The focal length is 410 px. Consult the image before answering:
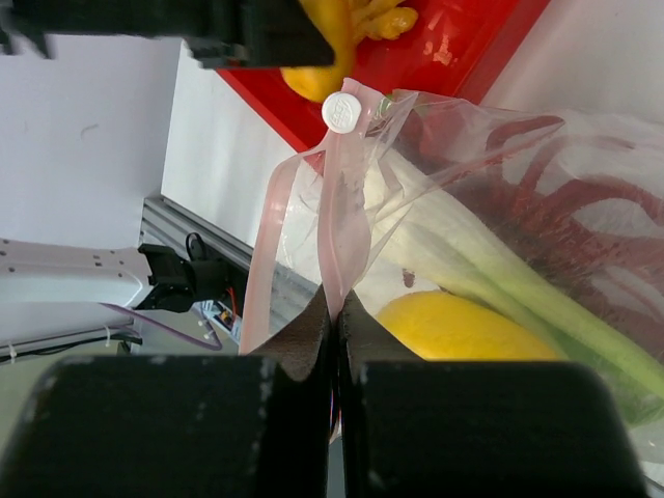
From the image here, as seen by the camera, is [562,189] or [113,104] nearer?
[562,189]

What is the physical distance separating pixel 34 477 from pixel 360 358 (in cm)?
6.0

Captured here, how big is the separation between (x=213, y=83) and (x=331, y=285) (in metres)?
0.630

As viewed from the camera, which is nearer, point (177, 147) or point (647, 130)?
point (647, 130)

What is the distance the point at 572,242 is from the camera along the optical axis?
0.345 meters

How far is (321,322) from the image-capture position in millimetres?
108

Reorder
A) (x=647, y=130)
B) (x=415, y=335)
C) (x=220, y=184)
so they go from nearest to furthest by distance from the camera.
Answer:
(x=415, y=335)
(x=647, y=130)
(x=220, y=184)

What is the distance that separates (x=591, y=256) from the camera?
0.336 m

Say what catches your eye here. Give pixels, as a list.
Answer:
- zipper [342, 233]

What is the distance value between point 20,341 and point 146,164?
1.290 feet

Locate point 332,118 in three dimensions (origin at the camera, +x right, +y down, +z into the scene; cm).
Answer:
(-0.1, -4.8, 16.8)

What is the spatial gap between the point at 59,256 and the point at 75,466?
49.0cm

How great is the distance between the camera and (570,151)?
354mm

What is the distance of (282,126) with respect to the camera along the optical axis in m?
0.472

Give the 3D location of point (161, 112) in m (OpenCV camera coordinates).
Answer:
(-0.341, -0.242, 0.814)

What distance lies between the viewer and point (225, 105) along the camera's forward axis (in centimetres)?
65.1

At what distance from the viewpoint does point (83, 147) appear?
734 millimetres

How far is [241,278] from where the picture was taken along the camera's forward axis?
0.622m
